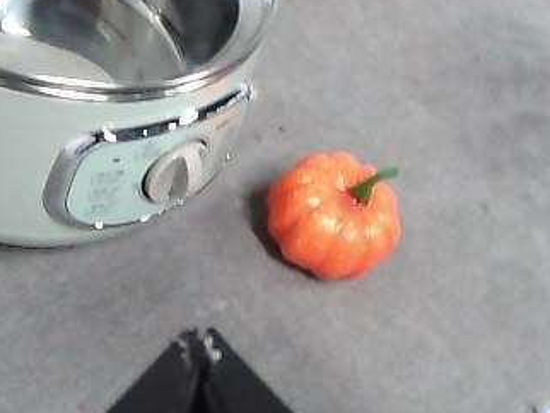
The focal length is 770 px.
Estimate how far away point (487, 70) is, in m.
0.697
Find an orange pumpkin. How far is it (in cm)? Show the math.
Position in the image: (335, 227)
Edge pixels: (269, 215), (398, 215)
Span in the image = 398 - 269 = 129 px
Physical span ≈ 8.2 cm
Distance = focal length × physical span / span in the image = 770 × 8.2 / 129 = 48.9 cm
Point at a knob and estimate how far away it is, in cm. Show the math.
Position in the image: (176, 173)
Edge pixels: (143, 191), (203, 161)
Span in the image = √((203 - 143)² + (191 - 161)²) = 67 px
Physical span ≈ 3.7 cm
Distance = focal length × physical span / span in the image = 770 × 3.7 / 67 = 42.5 cm
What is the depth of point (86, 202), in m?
0.398
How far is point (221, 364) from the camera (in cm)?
11.4
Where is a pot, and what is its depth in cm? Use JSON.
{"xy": [36, 0], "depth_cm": 50.0}
